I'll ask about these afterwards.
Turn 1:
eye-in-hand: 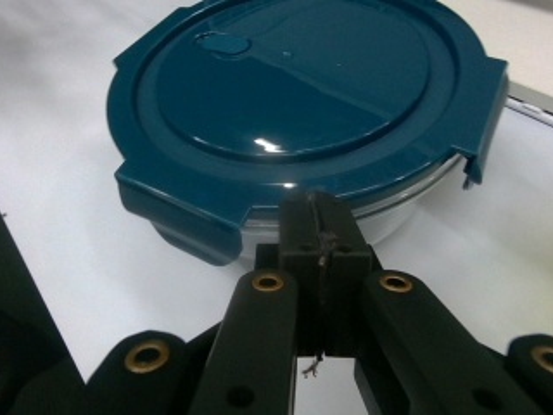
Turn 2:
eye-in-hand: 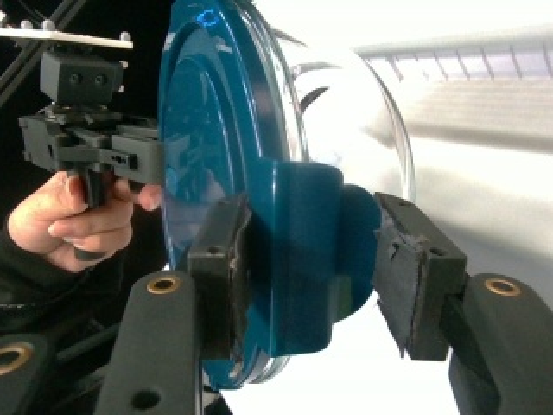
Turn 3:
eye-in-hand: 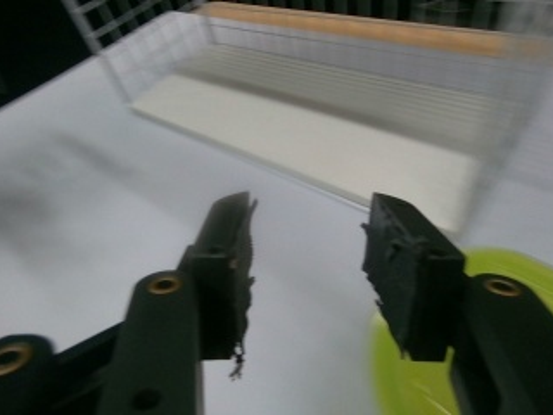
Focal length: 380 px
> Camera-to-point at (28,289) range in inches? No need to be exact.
The depth is 12 inches.
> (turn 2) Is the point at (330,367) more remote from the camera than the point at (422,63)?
nope
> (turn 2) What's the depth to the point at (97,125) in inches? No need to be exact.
Estimated at 10 inches.
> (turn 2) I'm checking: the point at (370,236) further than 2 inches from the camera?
yep
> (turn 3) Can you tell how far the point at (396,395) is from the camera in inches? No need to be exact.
Looks like 8 inches.
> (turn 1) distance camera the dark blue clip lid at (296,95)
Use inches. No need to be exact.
Looks like 5 inches.
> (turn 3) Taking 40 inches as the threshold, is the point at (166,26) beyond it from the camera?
nope
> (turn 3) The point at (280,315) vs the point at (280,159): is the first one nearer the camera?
yep
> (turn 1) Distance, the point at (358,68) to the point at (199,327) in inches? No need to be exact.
5 inches
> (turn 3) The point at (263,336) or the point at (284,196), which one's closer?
It looks like the point at (263,336) is nearer.
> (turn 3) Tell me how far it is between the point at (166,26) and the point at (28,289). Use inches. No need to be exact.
I'd say 19 inches.
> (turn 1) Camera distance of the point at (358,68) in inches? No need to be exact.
5 inches from the camera.
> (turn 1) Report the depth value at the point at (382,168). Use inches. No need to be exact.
The camera is 4 inches from the point at (382,168).
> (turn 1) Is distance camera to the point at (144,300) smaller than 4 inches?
nope
